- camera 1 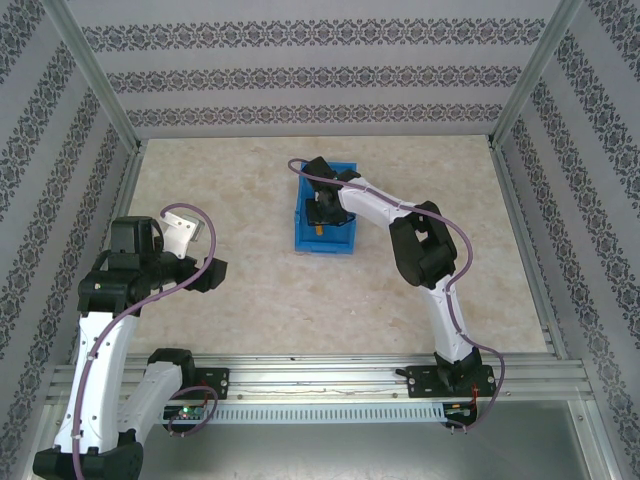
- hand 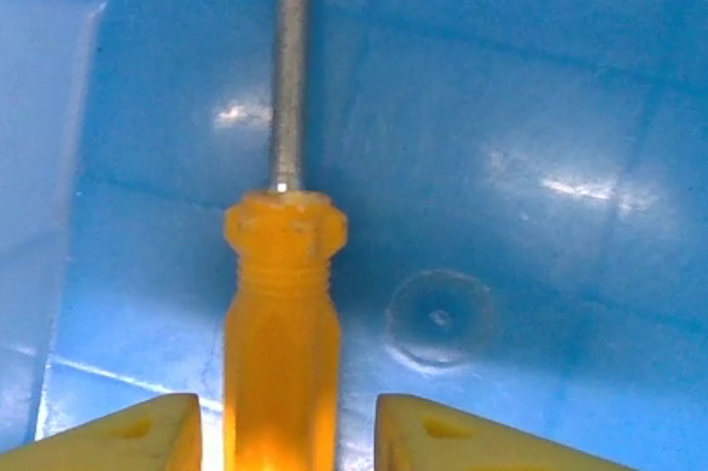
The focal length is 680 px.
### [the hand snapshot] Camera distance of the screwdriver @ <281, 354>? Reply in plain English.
Its depth is about 3.6 in.

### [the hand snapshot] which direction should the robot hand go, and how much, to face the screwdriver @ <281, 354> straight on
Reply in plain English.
Roughly 0.0 in left and 0.4 in up.

